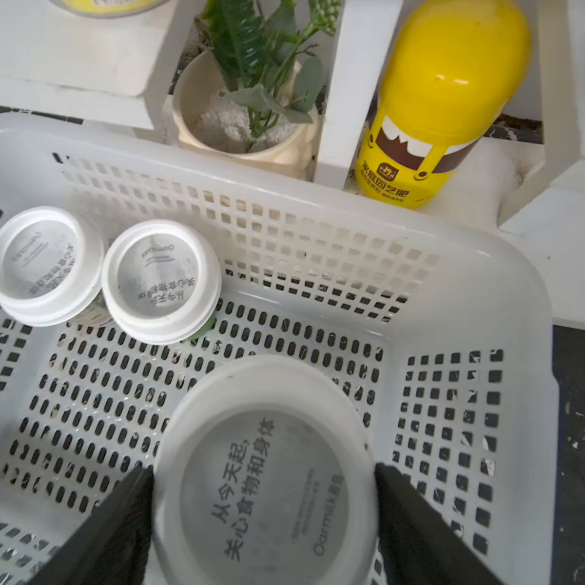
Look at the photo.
need to line up on the basket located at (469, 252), how much each way
=> Needs 108 millimetres to the right and 29 millimetres up to point at the basket.
I need the distance from the fingertips to the yogurt cup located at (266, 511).
=> 12 millimetres in a straight line.
With 78 millimetres more along my pointing direction, would I still be short of the basket? Return a boolean.
=> True
